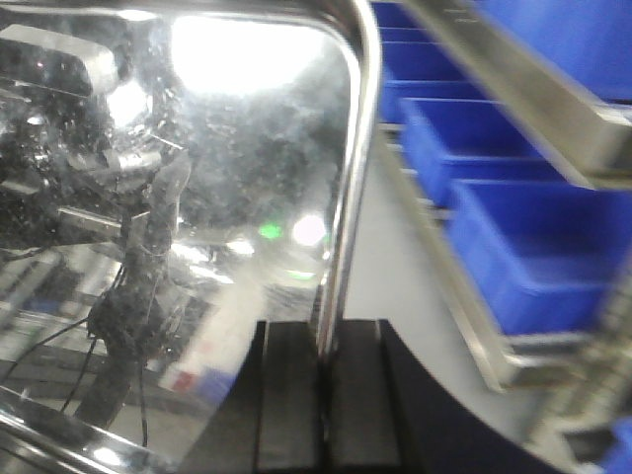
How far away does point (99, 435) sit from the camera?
0.20m

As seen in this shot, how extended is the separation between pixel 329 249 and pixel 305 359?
42 mm

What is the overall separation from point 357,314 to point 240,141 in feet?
3.87

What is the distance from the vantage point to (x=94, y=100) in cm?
16.0

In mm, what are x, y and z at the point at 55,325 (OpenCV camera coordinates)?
(-99, 40, 187)

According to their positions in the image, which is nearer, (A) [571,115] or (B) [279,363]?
(B) [279,363]

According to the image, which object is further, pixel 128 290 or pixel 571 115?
pixel 571 115

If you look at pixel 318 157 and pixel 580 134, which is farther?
pixel 580 134

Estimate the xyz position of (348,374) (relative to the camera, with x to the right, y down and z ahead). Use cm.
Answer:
(0.7, 3.0, 9.6)

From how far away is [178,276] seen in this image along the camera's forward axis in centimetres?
16.4

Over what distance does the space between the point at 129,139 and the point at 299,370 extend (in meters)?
0.10

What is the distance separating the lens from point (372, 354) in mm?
101

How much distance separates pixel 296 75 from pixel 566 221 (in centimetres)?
92.7

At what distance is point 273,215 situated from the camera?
15.1 centimetres

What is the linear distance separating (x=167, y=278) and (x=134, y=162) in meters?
0.04

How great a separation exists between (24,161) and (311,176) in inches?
4.17

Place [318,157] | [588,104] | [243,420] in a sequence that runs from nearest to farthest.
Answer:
[243,420] → [318,157] → [588,104]

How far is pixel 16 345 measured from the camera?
0.653 ft

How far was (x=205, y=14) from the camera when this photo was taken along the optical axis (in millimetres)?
157

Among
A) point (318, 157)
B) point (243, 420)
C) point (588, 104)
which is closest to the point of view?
point (243, 420)

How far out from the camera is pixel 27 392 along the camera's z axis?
0.21 meters

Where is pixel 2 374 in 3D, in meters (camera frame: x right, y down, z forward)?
(-0.128, 0.063, 0.202)

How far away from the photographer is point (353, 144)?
0.376ft
